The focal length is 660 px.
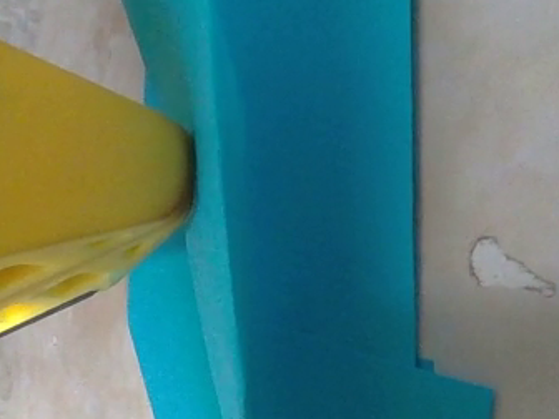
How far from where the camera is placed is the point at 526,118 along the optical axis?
79mm

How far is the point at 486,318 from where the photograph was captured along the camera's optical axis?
79 mm

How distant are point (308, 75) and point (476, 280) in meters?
0.047

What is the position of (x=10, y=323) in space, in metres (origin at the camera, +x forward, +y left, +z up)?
(0.119, 0.050, -0.021)

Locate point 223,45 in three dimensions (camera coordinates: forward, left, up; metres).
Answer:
(0.125, 0.011, 0.030)

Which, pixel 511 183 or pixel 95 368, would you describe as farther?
pixel 95 368

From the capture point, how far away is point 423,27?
3.73 inches

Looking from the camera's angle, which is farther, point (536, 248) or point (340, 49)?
point (340, 49)

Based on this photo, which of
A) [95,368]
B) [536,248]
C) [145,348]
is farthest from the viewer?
[95,368]

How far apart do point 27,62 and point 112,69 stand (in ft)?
0.383

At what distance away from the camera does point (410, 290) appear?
89 millimetres

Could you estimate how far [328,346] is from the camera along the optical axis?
100 millimetres

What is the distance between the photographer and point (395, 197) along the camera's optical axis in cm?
9.3

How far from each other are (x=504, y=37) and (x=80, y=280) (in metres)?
0.076

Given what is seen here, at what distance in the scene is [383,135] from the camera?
96 mm

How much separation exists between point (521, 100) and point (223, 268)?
0.190ft

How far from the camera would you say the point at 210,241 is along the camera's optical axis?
0.120 meters

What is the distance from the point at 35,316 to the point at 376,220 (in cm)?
6.9

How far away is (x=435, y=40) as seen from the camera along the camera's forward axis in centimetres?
9.3

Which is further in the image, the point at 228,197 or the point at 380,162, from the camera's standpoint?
the point at 228,197

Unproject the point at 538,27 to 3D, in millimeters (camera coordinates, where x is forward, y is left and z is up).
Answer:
(79, -30, 21)

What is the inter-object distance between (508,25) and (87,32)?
0.584ft

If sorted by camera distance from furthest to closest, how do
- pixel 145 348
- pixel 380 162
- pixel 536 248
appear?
1. pixel 145 348
2. pixel 380 162
3. pixel 536 248
